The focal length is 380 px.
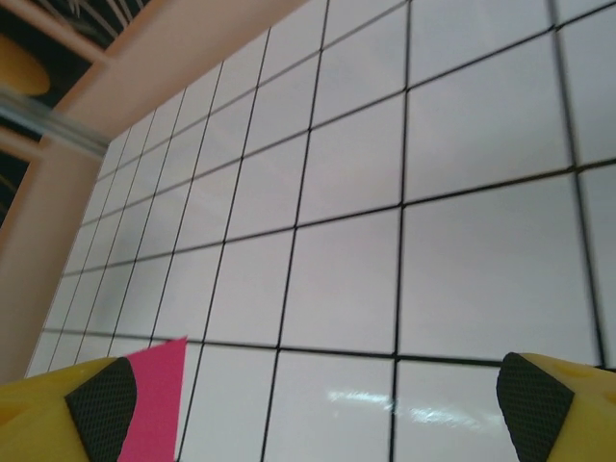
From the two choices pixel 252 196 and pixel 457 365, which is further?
pixel 252 196

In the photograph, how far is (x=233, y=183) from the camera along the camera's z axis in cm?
41.6

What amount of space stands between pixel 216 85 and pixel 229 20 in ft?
0.283

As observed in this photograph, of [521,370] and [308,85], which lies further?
[308,85]

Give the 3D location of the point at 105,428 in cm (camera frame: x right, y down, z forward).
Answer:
(-4.4, 4.2, 8.2)

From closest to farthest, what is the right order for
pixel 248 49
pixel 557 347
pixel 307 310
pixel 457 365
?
pixel 557 347 → pixel 457 365 → pixel 307 310 → pixel 248 49

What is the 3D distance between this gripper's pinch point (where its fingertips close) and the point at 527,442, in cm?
4.8

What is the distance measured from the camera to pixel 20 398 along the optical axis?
7.1 cm

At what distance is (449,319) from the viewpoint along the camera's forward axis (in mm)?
213

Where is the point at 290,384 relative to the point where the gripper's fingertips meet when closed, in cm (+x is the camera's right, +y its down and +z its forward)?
(-1.5, 7.2, 17.7)

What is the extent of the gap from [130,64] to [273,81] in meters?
0.322

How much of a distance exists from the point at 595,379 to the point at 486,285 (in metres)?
0.141

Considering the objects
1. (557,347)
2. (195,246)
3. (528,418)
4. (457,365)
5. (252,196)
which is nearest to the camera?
(528,418)

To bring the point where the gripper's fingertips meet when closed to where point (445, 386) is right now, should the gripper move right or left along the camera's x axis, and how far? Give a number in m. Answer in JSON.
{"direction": "right", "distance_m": 0.071}

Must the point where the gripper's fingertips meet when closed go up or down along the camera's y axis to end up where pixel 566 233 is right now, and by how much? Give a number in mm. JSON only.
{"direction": "up", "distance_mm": 35}

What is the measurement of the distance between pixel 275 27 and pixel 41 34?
0.388m

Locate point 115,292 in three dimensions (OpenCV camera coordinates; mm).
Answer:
(-265, 79, 523)

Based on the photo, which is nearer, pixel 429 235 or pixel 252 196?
pixel 429 235

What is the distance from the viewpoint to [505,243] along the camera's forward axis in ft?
0.679

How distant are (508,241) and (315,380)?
0.495 feet

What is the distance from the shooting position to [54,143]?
2.538 feet

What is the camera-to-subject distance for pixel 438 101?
271 mm

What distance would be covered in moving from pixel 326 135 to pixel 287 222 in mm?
86

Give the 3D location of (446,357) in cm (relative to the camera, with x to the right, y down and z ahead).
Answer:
(7.6, 6.7, 20.7)

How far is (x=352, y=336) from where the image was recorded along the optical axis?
0.822 feet

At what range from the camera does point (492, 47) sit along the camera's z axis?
0.257m

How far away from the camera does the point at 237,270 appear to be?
1.173 feet
